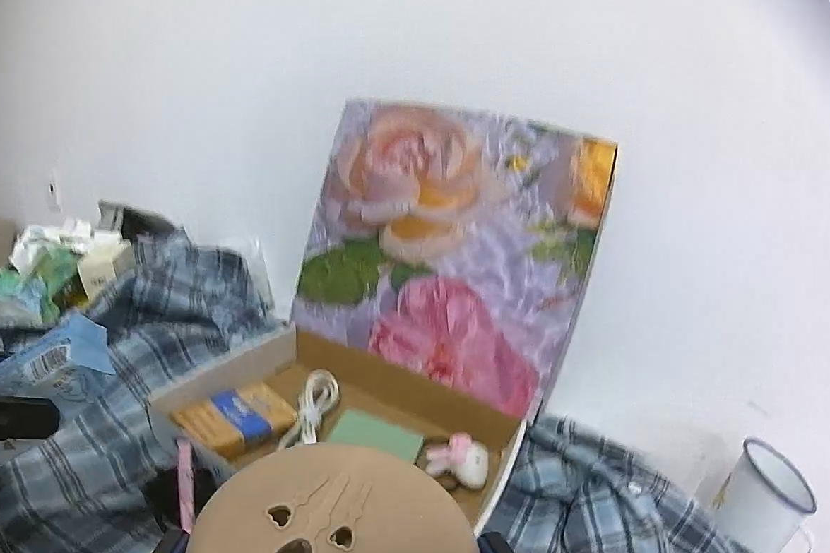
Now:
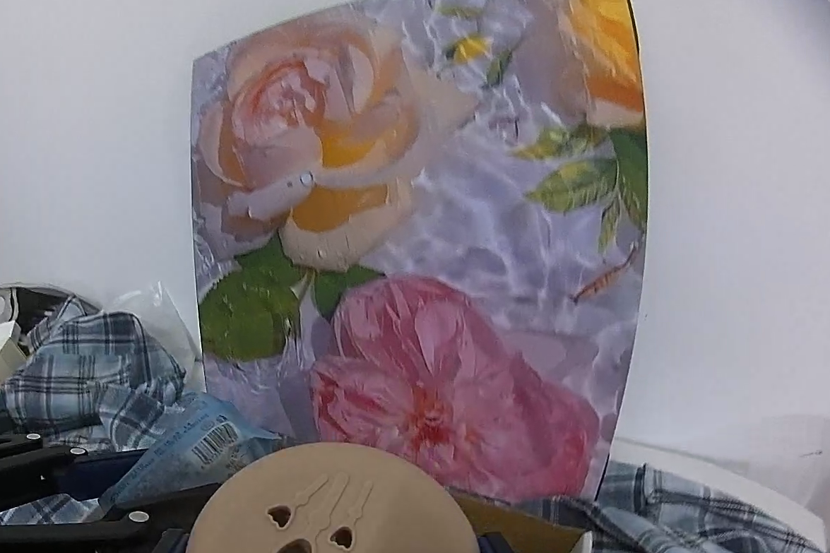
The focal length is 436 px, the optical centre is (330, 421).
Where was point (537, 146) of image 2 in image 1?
[537, 226]
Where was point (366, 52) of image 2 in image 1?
[461, 145]
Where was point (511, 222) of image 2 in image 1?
[513, 262]
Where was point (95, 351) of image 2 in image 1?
[207, 272]
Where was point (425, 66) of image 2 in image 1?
[492, 165]
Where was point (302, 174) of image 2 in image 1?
[403, 203]
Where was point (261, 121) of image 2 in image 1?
[386, 162]
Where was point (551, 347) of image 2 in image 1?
[519, 331]
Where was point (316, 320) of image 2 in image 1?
[387, 289]
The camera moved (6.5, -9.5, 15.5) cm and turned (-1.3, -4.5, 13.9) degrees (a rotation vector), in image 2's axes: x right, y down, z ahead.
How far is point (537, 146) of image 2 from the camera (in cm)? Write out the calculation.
Same point in image 1: (537, 226)
Lens distortion: too large to triangulate
Estimated depth ≈ 15.7 cm
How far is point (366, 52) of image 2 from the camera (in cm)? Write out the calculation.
Same point in image 1: (461, 145)
Lens distortion: too large to triangulate
Estimated depth ≈ 17.7 cm
